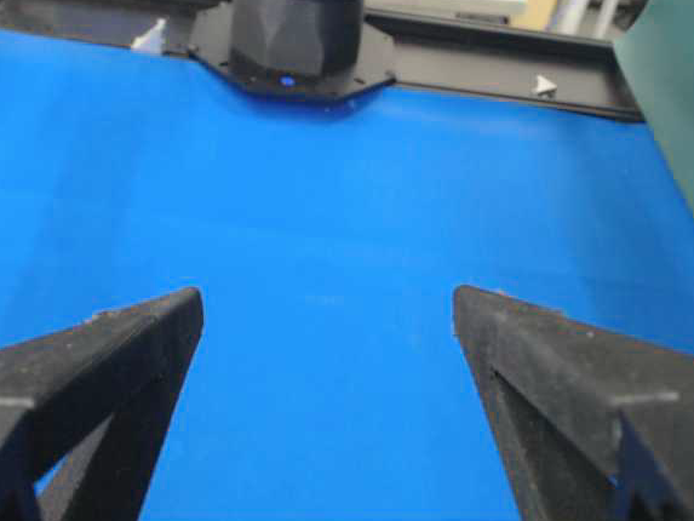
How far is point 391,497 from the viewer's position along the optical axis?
42.9 centimetres

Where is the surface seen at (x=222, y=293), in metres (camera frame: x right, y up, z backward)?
(-0.083, -0.022, -0.525)

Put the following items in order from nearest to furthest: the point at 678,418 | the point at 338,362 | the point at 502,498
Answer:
the point at 678,418 < the point at 502,498 < the point at 338,362

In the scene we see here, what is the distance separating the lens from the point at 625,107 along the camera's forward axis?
82.2cm

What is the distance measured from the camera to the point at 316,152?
66.9cm

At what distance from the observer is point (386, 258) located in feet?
1.901

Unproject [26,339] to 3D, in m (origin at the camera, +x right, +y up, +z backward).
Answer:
(-0.192, -0.047, -0.468)

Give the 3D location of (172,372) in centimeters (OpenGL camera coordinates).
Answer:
(-3.1, -2.0, -13.8)

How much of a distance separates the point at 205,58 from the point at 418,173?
0.231m

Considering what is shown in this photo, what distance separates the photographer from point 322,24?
709 millimetres

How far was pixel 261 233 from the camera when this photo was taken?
578 mm

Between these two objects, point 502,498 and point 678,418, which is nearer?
point 678,418

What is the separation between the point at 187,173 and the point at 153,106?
0.333 ft

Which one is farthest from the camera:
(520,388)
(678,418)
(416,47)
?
(416,47)

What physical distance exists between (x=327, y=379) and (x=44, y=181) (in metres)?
0.268

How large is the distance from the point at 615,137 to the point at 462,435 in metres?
0.419

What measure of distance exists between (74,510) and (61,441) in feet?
0.093

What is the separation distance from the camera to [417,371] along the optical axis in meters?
0.501

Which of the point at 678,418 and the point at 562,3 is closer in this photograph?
the point at 678,418

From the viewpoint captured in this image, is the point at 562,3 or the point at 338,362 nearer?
the point at 338,362

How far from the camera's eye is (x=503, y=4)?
1.118m

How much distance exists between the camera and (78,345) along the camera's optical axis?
110mm

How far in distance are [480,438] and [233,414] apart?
147 millimetres
